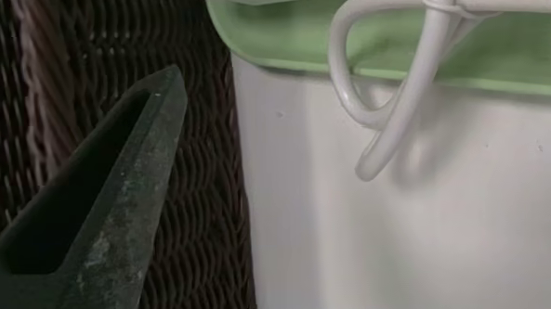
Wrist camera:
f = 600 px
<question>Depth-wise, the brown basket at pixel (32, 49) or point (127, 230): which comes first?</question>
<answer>Point (127, 230) sits closer.</answer>
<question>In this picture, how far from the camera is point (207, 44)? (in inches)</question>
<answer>About 10.4 inches from the camera.</answer>
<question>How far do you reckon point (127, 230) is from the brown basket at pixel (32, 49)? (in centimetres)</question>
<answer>About 11.6 centimetres, straight-line.</answer>
